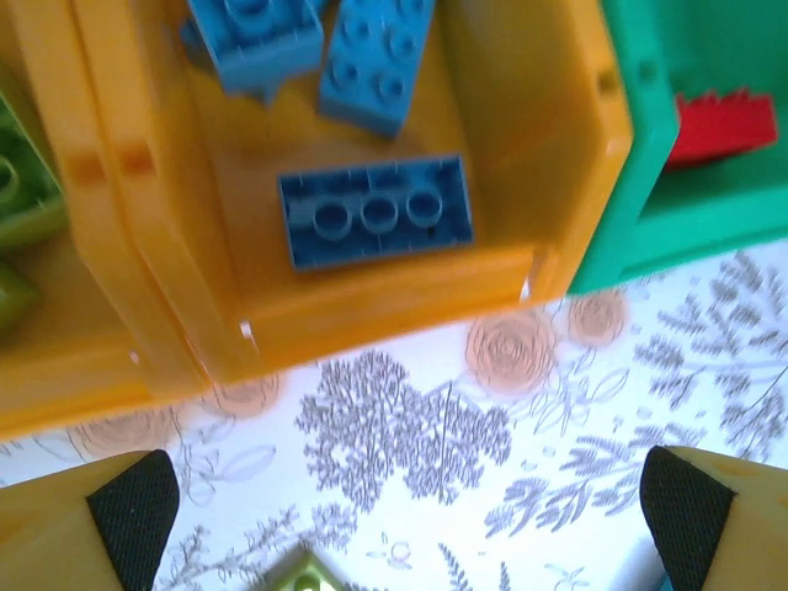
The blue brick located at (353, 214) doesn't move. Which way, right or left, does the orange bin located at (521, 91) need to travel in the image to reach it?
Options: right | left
left
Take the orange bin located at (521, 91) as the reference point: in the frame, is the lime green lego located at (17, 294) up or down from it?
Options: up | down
down
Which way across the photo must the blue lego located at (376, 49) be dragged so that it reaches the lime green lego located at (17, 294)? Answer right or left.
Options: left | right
left
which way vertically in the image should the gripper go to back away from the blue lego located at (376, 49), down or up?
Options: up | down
down
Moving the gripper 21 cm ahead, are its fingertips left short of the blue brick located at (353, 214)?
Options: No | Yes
No
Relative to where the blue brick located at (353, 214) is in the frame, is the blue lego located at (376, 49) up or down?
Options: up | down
up
